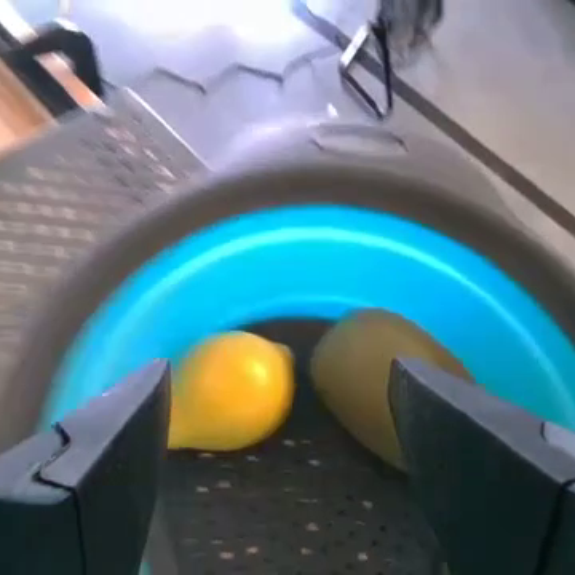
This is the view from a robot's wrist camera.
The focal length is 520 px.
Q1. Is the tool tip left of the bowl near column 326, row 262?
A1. Yes.

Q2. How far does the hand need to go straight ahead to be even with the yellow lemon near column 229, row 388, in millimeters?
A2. 67 millimeters.

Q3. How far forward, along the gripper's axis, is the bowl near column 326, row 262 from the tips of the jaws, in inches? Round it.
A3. 4 inches.

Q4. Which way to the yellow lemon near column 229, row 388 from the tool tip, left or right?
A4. Left.

